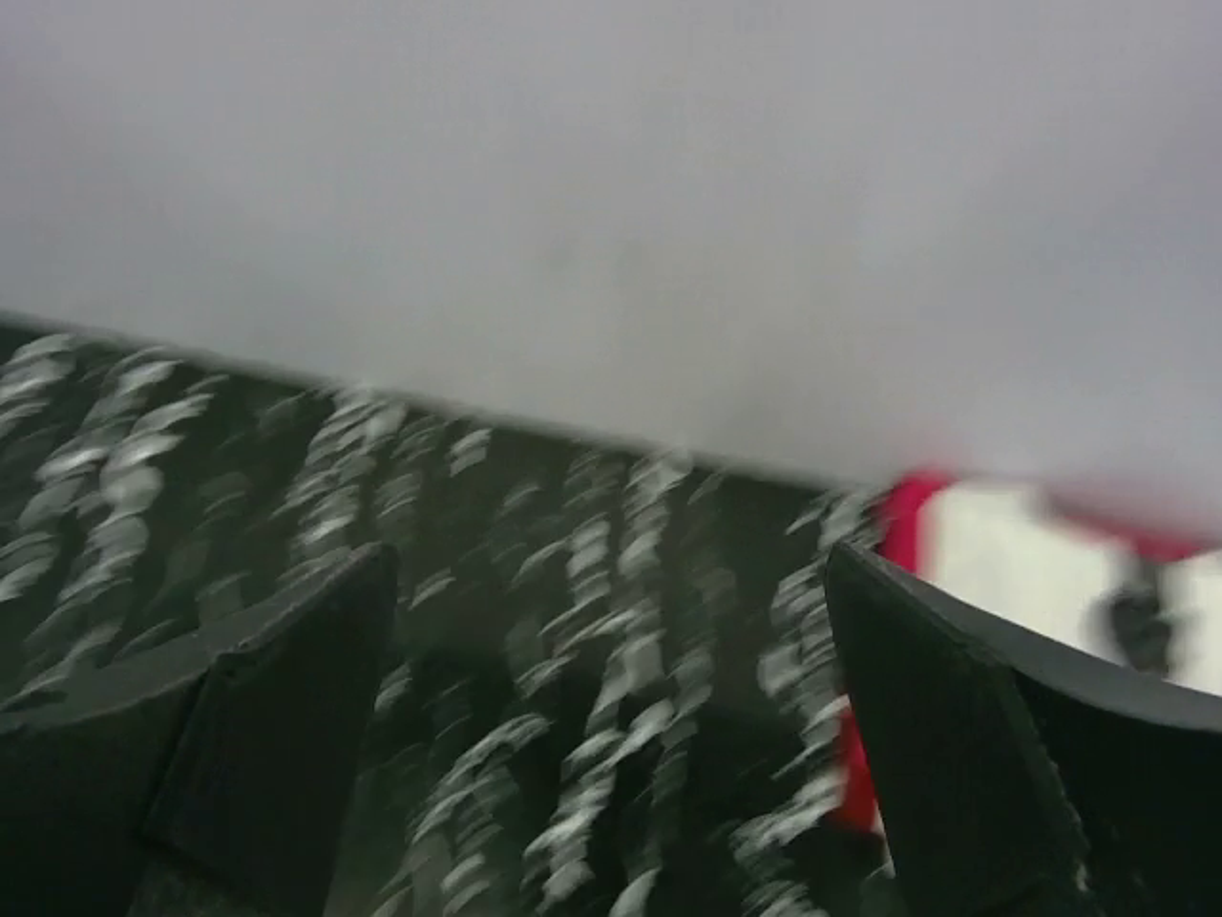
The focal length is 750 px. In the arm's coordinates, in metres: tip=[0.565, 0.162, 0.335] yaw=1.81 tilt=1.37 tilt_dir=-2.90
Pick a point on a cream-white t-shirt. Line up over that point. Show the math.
Cream-white t-shirt: pixel (1022, 562)
Spot straight below the gripper: (627, 768)
Gap right in the image ≈ 0.239 m
Gap up in the image ≈ 0.109 m
Image right, in the arm's axes = (cos(yaw), sin(yaw)) = (cos(1.81), sin(1.81)) = (-0.237, 0.972)
Image up, in the arm's axes = (-sin(yaw), cos(yaw)) = (-0.972, -0.237)
Move = gap right · image right + gap up · image up = 0.239 · (-0.237, 0.972) + 0.109 · (-0.972, -0.237) = (-0.163, 0.206) m
Goal = tip + move = (0.565, 0.162) + (-0.163, 0.206) = (0.402, 0.368) m
Length of the move = √((-0.163)² + 0.206²) = 0.263 m
Lined up before the move (within 0.02 m)? 0.263 ≥ 0.02, so no
